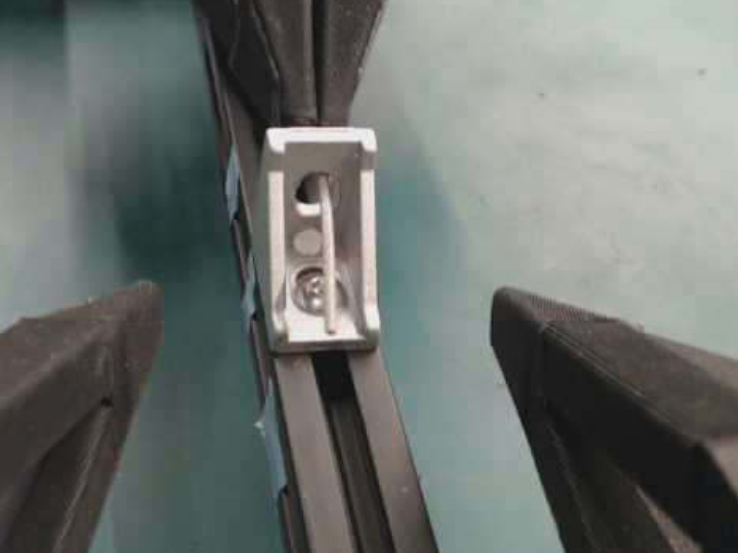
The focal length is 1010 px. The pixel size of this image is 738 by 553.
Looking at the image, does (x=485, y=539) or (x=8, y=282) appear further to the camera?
(x=8, y=282)

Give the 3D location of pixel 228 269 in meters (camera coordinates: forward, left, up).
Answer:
(0.235, 0.033, 0.002)

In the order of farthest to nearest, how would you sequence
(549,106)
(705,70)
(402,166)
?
(705,70), (549,106), (402,166)

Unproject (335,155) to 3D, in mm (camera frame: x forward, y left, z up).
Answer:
(175, 6, 21)

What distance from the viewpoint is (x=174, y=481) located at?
0.194 metres

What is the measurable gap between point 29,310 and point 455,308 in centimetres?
9.7

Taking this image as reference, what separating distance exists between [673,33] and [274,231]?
0.714 feet

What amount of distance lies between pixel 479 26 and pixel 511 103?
41 millimetres

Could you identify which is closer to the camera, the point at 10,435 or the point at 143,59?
the point at 10,435

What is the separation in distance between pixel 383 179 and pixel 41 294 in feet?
0.310

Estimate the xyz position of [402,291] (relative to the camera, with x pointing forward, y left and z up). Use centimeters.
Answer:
(24.0, -0.8, -0.4)

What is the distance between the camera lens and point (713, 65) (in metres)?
0.330

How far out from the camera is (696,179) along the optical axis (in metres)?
0.287

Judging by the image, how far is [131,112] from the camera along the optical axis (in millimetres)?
269

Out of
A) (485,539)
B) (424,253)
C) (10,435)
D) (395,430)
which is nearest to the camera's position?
(10,435)

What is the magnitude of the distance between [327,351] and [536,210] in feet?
0.359

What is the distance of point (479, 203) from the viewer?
266mm

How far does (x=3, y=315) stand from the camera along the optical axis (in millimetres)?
214

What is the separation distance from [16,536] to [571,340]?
7.4 cm

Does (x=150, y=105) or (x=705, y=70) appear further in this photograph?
(x=705, y=70)

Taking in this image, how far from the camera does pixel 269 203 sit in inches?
6.78

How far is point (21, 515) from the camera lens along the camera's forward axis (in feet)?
0.407

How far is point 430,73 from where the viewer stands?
11.98 inches
